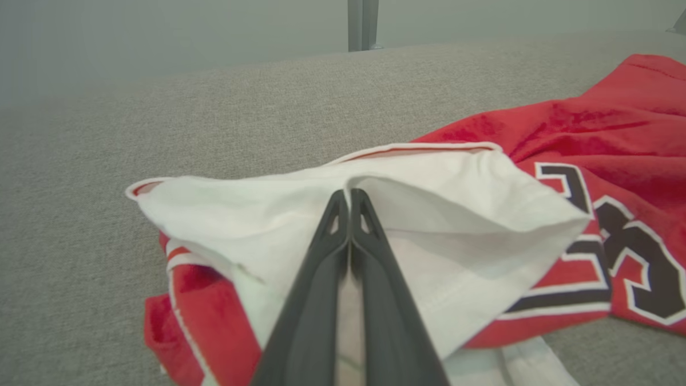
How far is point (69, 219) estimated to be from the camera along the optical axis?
164 mm

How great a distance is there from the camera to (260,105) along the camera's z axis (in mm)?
237

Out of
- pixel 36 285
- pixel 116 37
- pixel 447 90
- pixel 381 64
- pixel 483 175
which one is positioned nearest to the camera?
pixel 483 175

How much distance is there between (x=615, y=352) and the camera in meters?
0.12

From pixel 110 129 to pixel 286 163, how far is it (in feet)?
0.53

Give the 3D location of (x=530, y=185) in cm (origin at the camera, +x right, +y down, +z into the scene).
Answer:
(6.8, -0.3, 10.1)

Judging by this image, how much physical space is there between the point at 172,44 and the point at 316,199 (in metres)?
0.60

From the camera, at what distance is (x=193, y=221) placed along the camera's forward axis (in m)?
0.10

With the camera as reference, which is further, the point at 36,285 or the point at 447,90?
the point at 447,90

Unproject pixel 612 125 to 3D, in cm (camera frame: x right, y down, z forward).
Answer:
(15.6, -3.9, 15.5)

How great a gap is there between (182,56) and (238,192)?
0.58m

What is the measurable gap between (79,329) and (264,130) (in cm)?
15.5

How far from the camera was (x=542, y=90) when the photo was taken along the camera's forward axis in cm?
24.3

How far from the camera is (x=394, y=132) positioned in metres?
0.21

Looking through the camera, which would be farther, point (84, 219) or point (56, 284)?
point (84, 219)

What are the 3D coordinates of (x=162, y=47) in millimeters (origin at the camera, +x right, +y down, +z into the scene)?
(-353, -285, 524)

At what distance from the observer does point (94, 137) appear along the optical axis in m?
0.22

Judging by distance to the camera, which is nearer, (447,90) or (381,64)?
(447,90)

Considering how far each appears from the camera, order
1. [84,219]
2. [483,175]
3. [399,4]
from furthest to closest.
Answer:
[399,4]
[84,219]
[483,175]

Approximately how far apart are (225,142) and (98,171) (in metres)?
0.09

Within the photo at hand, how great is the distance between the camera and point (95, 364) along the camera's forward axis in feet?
0.38

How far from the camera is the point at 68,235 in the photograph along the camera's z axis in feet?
0.52

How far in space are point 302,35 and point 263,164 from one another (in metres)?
0.49
